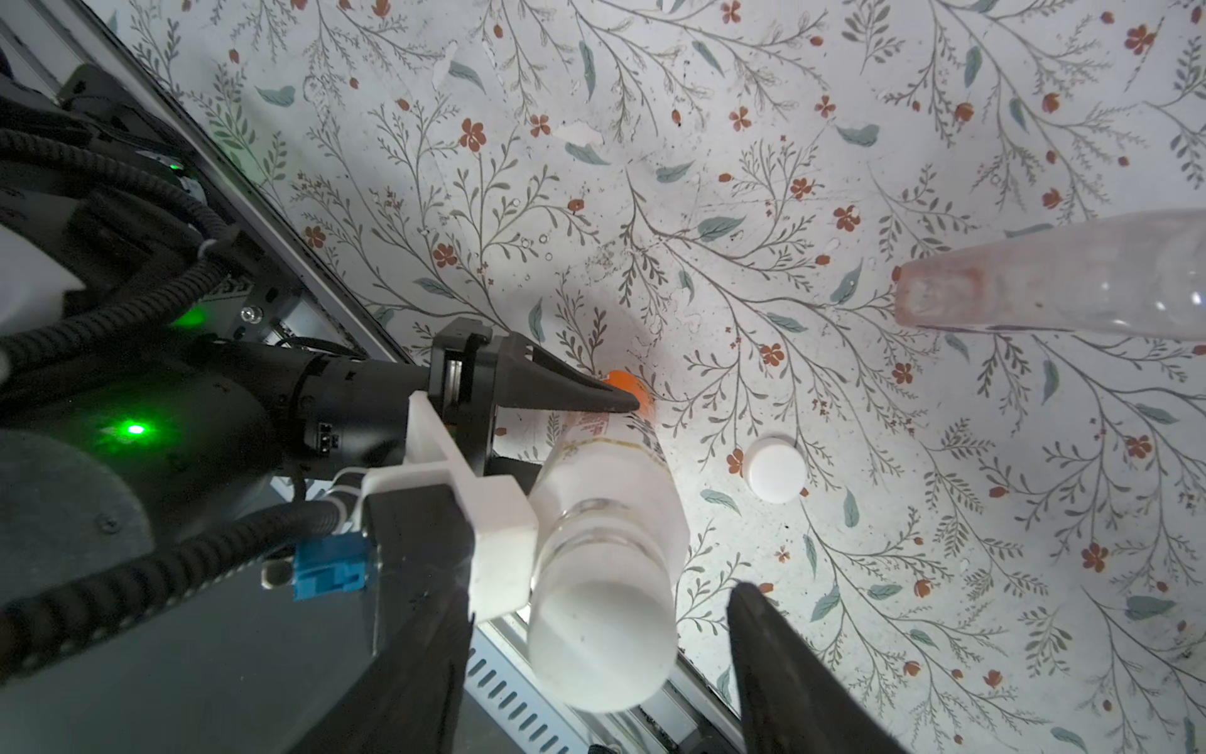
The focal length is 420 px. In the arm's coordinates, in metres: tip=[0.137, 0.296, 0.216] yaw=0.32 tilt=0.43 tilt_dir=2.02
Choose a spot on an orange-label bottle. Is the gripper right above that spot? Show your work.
Orange-label bottle: pixel (607, 470)
Going straight down, the gripper lands at: (602, 588)
Gap right in the image ≈ -0.001 m
Gap up in the image ≈ 0.017 m
Image right, in the arm's axes = (cos(yaw), sin(yaw)) = (cos(0.32), sin(0.32)) = (0.949, 0.315)
Image up, in the arm's axes = (-sin(yaw), cos(yaw)) = (-0.315, 0.949)
Move = gap right × image right + gap up × image up = -0.001 × (0.949, 0.315) + 0.017 × (-0.315, 0.949) = (-0.006, 0.016) m
New position = tip + move = (0.137, 0.296) + (-0.006, 0.016) = (0.131, 0.312) m
Distance to move = √((-0.006)² + 0.016²) = 0.017 m
Lined up (within 0.02 m)? 0.017 < 0.02, so yes
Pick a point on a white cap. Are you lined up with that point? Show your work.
White cap: pixel (598, 643)
Going straight down, the gripper lands at: (602, 588)
Gap right in the image ≈ -0.001 m
Gap up in the image ≈ -0.013 m
Image right, in the arm's axes = (cos(yaw), sin(yaw)) = (cos(0.32), sin(0.32)) = (0.949, 0.315)
Image up, in the arm's axes = (-sin(yaw), cos(yaw)) = (-0.315, 0.949)
Move = gap right × image right + gap up × image up = -0.001 × (0.949, 0.315) + (-0.013) × (-0.315, 0.949) = (0.003, -0.013) m
New position = tip + move = (0.137, 0.296) + (0.003, -0.013) = (0.140, 0.283) m
Distance to move = √(0.003² + (-0.013)²) = 0.013 m
Lined up (within 0.02 m)? 0.013 < 0.02, so yes
